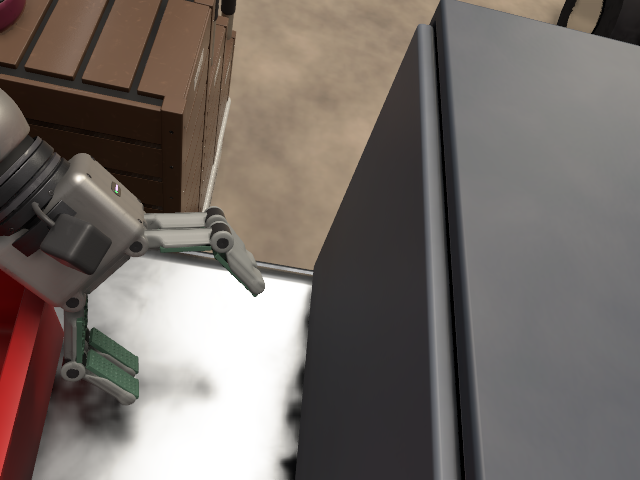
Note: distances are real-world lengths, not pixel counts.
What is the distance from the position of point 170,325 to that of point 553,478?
0.419m

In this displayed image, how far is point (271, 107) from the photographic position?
1.968m

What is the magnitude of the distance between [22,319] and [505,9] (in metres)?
2.685

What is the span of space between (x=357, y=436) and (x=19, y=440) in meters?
0.259

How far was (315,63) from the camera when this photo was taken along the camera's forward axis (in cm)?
213.4

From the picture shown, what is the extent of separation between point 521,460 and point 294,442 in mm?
350

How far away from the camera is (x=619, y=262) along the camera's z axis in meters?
0.258

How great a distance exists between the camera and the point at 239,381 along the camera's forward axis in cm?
53.7

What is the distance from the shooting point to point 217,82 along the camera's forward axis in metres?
1.237

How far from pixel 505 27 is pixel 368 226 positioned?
0.146m

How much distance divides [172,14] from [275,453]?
648 millimetres

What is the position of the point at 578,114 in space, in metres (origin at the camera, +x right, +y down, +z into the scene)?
(0.139, -0.068, 0.307)

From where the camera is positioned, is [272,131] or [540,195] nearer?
[540,195]

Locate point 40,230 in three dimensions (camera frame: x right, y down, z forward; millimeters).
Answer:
(-166, -6, 339)

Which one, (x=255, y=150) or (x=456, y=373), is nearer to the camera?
(x=456, y=373)

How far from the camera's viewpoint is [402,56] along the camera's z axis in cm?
226.6

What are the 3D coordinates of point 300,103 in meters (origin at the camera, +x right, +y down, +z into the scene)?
(-0.069, -0.481, 2.008)

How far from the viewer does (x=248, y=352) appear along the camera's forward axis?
55.4 centimetres

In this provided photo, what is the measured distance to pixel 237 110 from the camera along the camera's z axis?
1927 mm

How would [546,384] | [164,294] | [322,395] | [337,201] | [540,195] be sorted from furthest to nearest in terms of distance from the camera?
[337,201]
[164,294]
[322,395]
[540,195]
[546,384]

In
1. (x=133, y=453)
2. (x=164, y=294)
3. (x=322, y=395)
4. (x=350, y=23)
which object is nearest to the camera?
(x=322, y=395)

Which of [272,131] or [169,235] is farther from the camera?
[272,131]

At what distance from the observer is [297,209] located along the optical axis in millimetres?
1767
